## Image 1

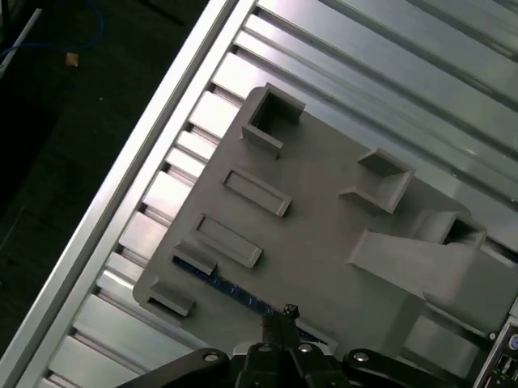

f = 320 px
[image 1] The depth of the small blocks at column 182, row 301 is 0.250 metres.
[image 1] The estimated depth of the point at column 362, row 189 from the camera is 0.267 metres.
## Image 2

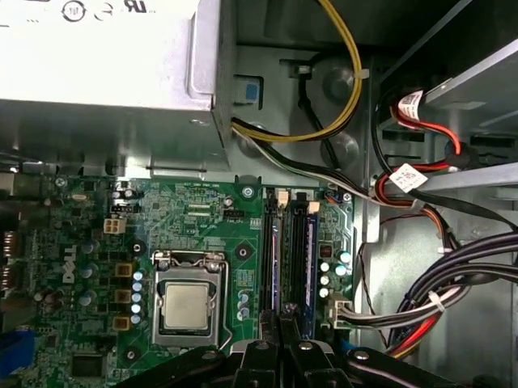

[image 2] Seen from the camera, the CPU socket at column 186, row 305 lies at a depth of 0.222 metres.
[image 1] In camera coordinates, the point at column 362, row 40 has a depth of 0.279 metres.
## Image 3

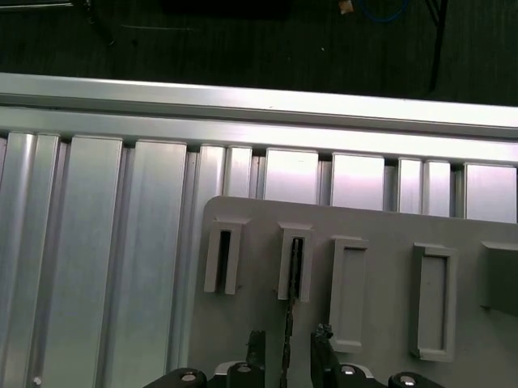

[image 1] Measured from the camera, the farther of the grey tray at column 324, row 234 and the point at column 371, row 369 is the grey tray at column 324, row 234.
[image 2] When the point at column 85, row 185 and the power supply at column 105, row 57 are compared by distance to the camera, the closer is the power supply at column 105, row 57.
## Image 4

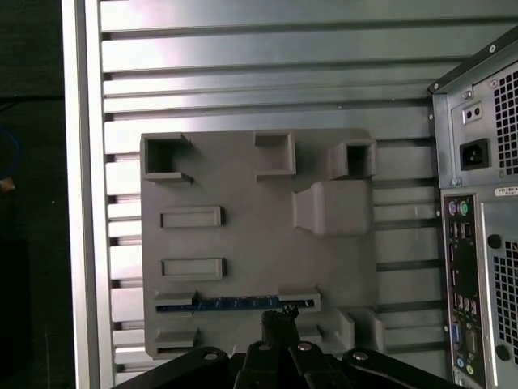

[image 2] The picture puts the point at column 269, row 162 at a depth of 0.244 metres.
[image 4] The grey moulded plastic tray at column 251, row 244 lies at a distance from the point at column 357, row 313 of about 0.115 metres.
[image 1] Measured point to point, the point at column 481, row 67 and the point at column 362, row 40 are 0.108 metres apart.
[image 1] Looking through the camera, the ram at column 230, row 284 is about 0.256 metres away.
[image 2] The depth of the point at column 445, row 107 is 0.187 metres.
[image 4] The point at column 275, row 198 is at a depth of 0.299 metres.
